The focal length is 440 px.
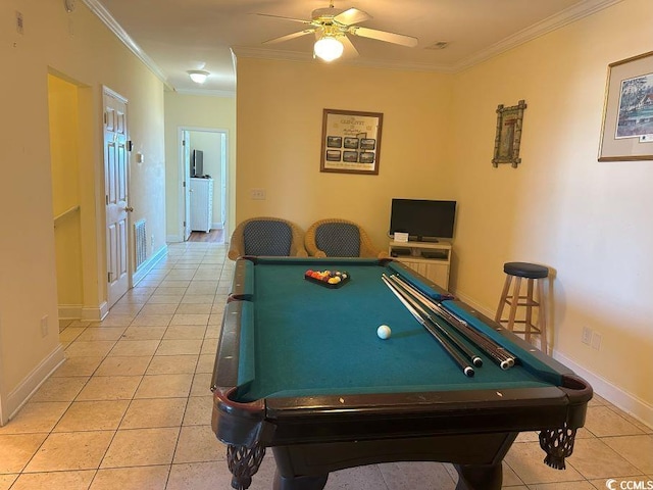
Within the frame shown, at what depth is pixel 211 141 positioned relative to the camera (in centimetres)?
970

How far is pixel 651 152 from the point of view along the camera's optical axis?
2508mm

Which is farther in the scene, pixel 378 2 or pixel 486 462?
pixel 378 2

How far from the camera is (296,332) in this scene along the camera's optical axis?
1.80 metres

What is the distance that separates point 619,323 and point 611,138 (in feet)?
3.81

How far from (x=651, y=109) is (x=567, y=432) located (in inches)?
82.6

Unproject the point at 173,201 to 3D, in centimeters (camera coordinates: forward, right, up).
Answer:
(786, -275, 78)

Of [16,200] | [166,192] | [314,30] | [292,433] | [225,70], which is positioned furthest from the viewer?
[166,192]

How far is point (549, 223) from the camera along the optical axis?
131 inches

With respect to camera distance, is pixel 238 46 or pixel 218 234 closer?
pixel 238 46

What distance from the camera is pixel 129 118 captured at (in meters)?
4.66

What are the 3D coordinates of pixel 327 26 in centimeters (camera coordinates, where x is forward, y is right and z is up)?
(286, 0, 143)

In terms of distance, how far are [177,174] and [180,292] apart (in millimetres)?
3609

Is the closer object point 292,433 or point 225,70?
point 292,433

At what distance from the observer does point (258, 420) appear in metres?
1.15

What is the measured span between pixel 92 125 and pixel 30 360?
193cm

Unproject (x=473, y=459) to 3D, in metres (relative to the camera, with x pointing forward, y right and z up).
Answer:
(1.52, 0.51, -0.75)

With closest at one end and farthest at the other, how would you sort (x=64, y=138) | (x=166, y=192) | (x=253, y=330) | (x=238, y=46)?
(x=253, y=330), (x=64, y=138), (x=238, y=46), (x=166, y=192)

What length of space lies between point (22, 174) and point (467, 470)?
2.65 metres

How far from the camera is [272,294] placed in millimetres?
2326

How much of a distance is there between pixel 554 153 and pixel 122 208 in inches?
157

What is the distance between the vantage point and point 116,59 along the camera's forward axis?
420 cm

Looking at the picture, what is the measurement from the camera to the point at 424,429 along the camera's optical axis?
1243mm
